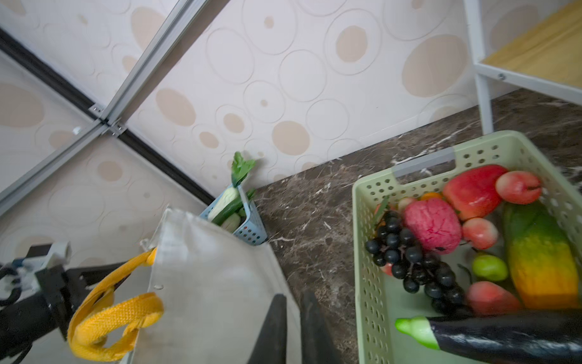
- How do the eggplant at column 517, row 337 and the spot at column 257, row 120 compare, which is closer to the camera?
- The eggplant at column 517, row 337.
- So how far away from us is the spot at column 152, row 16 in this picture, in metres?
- 0.431 m.
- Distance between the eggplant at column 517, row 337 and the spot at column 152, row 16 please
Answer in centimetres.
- 68.4 cm.
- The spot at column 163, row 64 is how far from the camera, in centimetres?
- 49.7 cm.
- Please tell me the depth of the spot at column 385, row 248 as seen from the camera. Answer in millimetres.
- 297 mm.
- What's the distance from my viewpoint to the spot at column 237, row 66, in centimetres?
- 46.7 cm.
